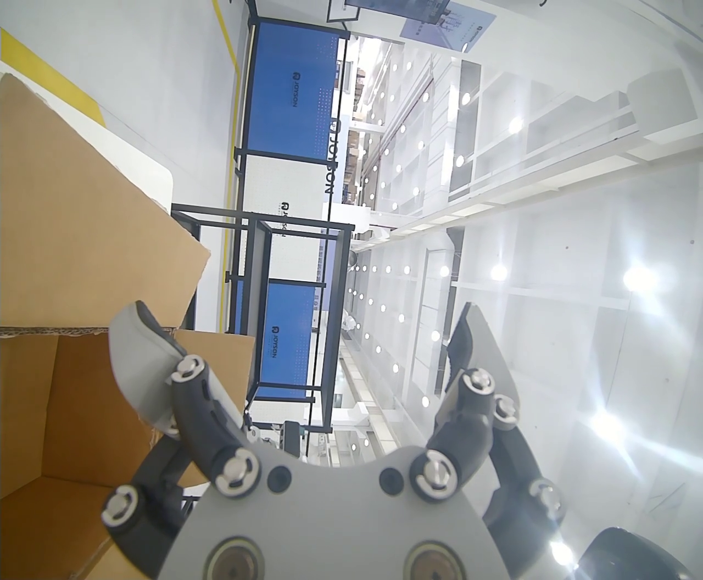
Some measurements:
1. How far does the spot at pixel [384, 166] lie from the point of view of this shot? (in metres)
6.21m
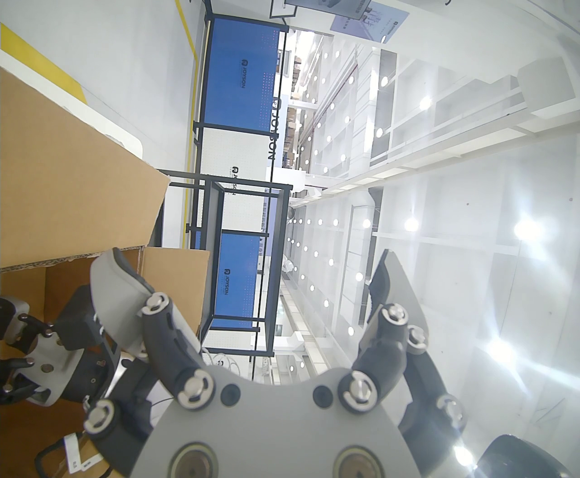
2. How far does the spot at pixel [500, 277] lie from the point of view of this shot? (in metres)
3.17m
